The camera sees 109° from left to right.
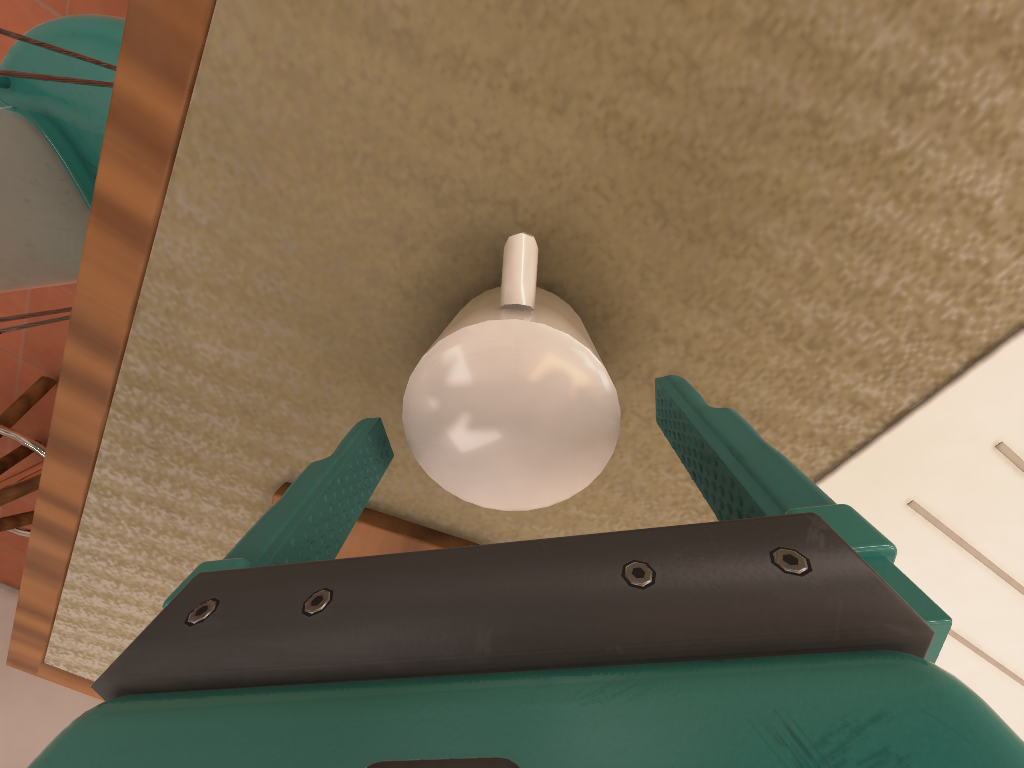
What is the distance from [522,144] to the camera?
159 millimetres

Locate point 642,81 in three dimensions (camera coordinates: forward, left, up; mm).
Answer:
(149, -52, 122)

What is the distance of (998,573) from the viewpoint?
0.234 m

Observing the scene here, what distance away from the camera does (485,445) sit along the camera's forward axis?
0.424 ft

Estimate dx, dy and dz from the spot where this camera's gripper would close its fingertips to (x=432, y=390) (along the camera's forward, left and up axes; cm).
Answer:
(-3.0, 2.8, 1.2)

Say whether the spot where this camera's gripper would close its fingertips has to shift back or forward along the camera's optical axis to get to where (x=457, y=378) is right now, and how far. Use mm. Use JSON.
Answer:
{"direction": "back", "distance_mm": 33}

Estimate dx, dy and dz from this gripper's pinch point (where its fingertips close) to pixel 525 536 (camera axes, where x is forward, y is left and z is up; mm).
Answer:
(97, -7, -88)

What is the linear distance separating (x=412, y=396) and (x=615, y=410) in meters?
0.068

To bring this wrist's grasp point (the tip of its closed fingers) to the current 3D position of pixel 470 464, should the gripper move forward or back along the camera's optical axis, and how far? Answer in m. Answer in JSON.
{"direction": "back", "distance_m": 0.019}

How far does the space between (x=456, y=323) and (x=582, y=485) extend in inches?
2.93

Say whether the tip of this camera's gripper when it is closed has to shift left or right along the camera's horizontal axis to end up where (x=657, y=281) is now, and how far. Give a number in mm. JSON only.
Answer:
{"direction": "right", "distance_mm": 69}

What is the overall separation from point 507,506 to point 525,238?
0.097m

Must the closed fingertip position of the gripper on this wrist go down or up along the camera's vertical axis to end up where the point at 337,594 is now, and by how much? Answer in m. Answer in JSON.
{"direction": "down", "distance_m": 0.020}

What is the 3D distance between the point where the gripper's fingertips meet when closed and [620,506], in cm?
12.4

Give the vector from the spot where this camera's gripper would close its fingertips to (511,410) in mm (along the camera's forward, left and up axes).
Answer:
(-29, 2, 6)

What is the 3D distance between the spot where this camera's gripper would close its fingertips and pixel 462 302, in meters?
0.072

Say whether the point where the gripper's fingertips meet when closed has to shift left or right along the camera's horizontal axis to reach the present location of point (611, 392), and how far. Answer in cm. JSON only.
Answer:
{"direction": "right", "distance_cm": 3.1}

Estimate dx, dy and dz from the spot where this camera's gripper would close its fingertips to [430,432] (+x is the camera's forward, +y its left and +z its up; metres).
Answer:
(-0.024, 0.030, -0.002)

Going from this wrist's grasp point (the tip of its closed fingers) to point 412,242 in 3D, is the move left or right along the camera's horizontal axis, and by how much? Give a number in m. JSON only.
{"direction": "left", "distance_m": 0.050}

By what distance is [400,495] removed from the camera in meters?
0.240
